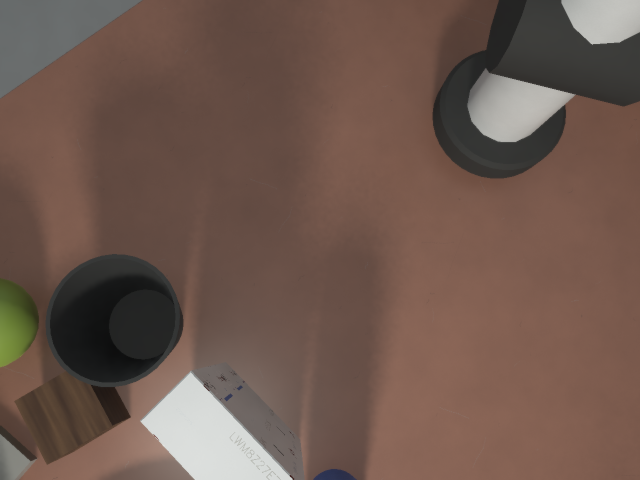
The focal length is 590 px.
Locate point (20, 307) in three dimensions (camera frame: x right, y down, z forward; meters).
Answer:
(-0.229, 0.052, 0.454)

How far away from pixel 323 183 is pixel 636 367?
0.32 metres

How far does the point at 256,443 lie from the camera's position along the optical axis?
319 mm

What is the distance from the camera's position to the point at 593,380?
1.688 ft

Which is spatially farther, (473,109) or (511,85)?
(473,109)

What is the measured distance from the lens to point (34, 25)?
1193 mm

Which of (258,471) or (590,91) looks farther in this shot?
(590,91)

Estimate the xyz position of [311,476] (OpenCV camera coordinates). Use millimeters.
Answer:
(-7, 195, 489)

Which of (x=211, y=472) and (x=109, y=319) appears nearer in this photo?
(x=211, y=472)

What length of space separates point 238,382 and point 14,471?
0.627 feet

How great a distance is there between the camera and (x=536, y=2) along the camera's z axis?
34.4cm

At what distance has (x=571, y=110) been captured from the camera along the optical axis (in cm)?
55.8

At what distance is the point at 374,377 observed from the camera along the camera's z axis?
506mm

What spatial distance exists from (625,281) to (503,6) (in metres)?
0.28

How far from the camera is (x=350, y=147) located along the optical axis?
54.1 centimetres

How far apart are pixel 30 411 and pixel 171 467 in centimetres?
11.9

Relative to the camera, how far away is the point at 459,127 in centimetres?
51.2

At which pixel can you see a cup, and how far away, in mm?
[113,320], 499 mm
